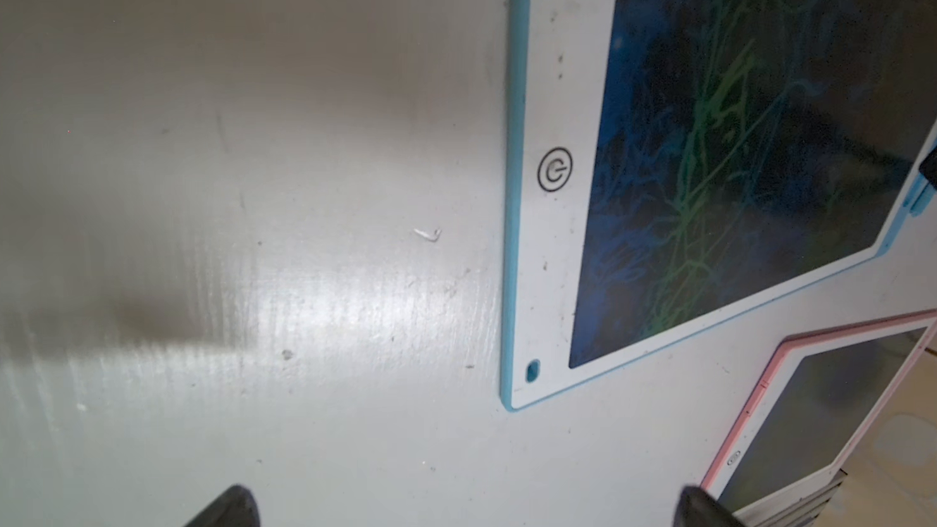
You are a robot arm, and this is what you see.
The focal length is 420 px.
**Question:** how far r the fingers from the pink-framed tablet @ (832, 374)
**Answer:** Distance from the fingertips to the pink-framed tablet @ (832, 374): 39.3 cm.

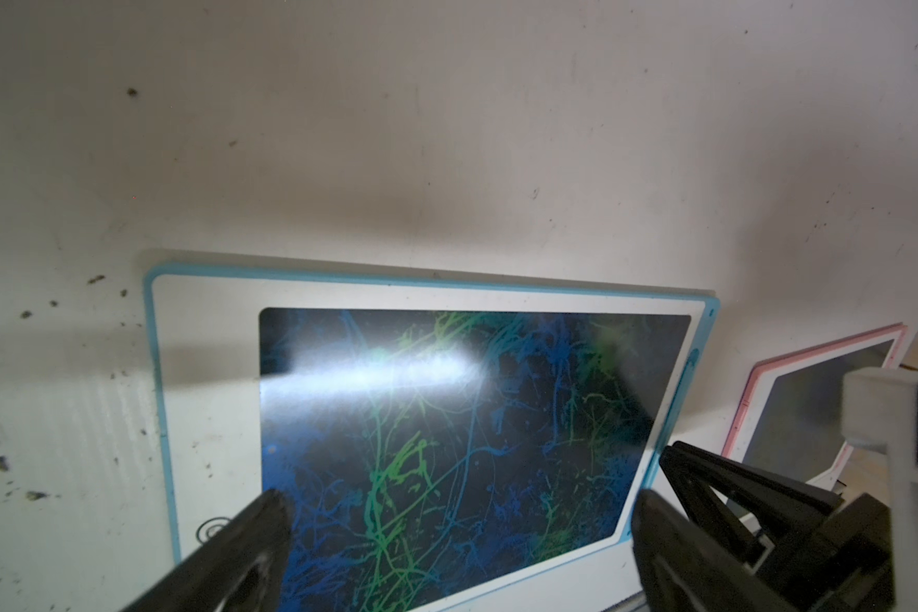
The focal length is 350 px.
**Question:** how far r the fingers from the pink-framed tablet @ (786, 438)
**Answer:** Distance from the fingertips to the pink-framed tablet @ (786, 438): 42.9 cm.

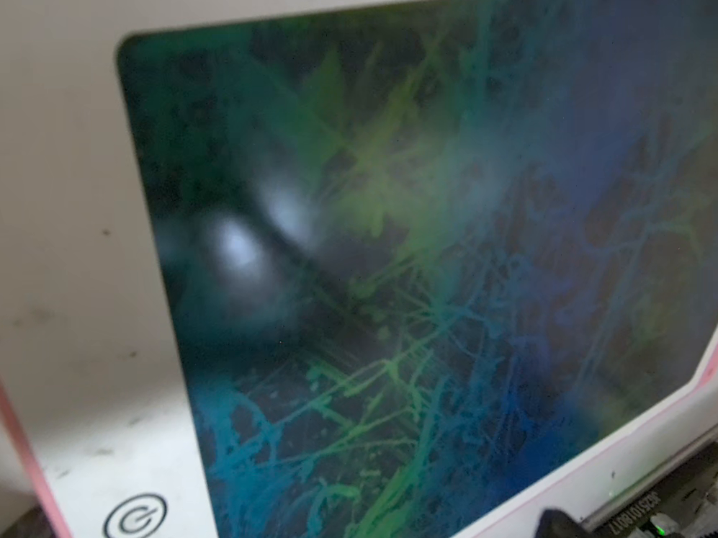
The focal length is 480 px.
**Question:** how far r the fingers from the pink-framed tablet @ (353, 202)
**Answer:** Distance from the fingertips to the pink-framed tablet @ (353, 202): 6.2 cm.

